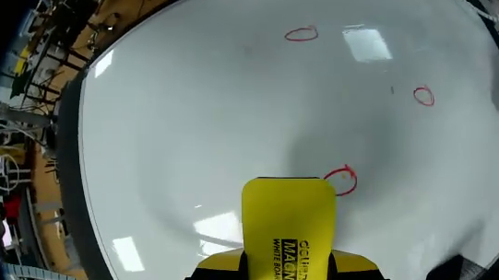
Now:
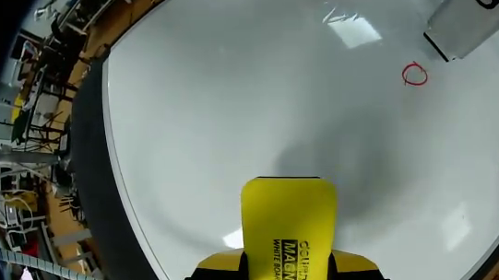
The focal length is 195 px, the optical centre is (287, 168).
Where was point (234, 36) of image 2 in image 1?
[169, 107]
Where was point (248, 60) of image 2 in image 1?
[174, 141]
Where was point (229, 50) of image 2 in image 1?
[162, 123]
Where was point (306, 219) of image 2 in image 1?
moved
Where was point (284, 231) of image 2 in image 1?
moved
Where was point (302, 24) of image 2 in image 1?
[230, 104]
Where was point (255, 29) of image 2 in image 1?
[186, 103]
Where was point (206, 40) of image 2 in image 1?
[148, 104]
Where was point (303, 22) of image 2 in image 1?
[231, 101]
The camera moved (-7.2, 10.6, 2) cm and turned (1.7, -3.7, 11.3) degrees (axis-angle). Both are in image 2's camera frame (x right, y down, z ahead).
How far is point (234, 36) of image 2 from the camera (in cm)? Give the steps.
In image 1: (169, 107)
Lens distortion: too large to triangulate
Estimated depth ≈ 16.8 cm
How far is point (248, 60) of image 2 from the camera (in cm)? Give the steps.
In image 1: (174, 141)
Lens distortion: too large to triangulate
Estimated depth ≈ 16.6 cm
